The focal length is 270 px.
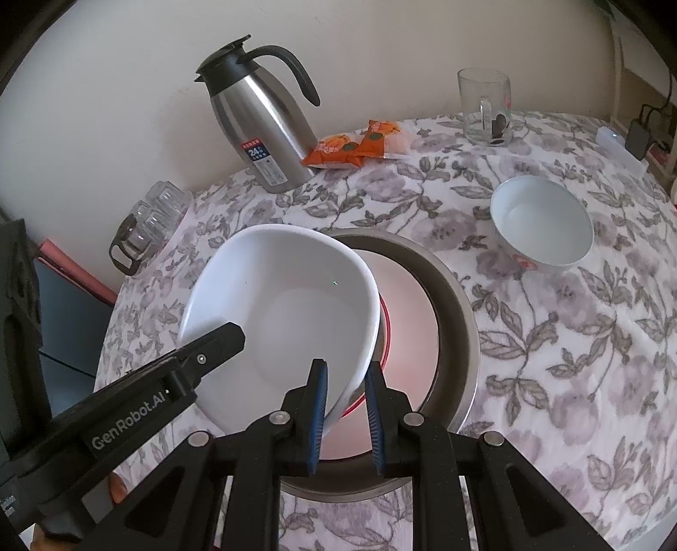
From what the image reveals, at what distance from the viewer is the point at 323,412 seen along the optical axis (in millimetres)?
86

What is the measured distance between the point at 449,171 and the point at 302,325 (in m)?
0.300

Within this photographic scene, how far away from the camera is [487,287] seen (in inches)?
9.23

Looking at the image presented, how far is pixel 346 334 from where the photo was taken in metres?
0.153

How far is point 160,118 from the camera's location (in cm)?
44.6

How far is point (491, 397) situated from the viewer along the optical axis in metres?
0.184

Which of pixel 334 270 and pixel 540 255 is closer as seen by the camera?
pixel 334 270

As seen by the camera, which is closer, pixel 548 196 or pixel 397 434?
pixel 397 434

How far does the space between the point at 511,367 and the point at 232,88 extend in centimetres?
47.9

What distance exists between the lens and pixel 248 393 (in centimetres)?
14.6

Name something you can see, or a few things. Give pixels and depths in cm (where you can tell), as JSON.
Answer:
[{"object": "red-rimmed plate", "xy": [407, 304], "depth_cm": 19.8}, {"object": "small white bowl", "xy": [541, 222], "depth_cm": 22.2}, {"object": "glass mug", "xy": [485, 105]}]

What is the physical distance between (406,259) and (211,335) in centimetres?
16.0

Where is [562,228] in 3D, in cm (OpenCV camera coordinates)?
(23.9, -5.7, 20.8)

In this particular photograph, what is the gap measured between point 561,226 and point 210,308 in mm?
333

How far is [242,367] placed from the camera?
0.520 ft

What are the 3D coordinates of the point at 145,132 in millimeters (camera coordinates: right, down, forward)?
(-484, -375, 468)

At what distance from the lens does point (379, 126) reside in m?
0.377

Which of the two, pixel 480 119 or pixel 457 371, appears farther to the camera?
pixel 480 119
